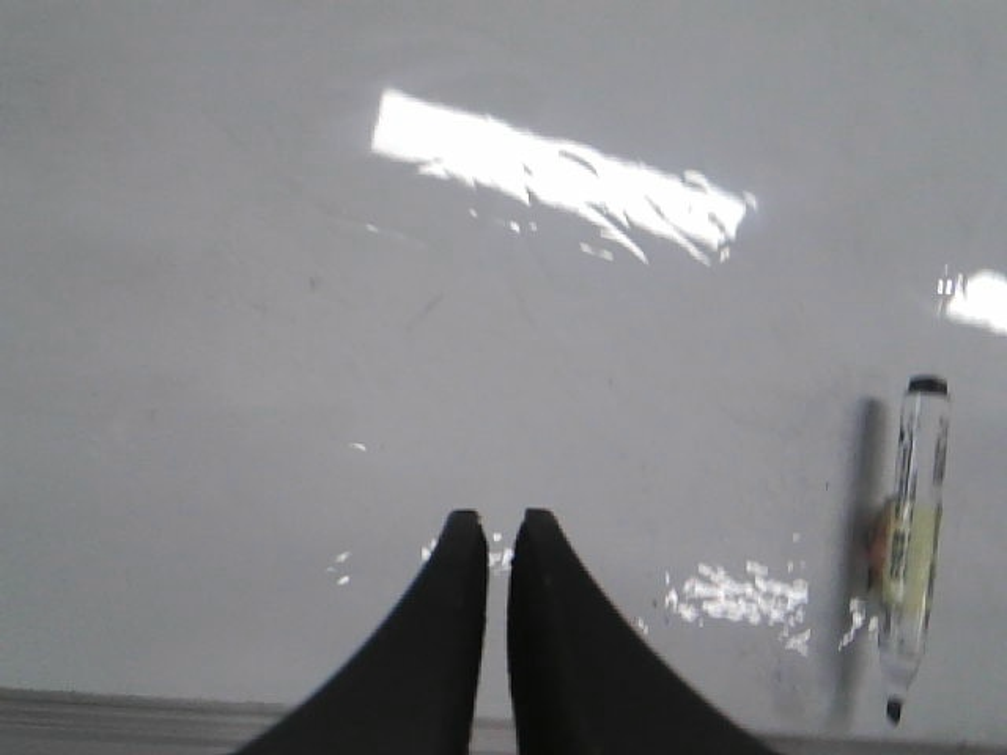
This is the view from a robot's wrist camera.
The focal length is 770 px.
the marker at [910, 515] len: 138 millimeters
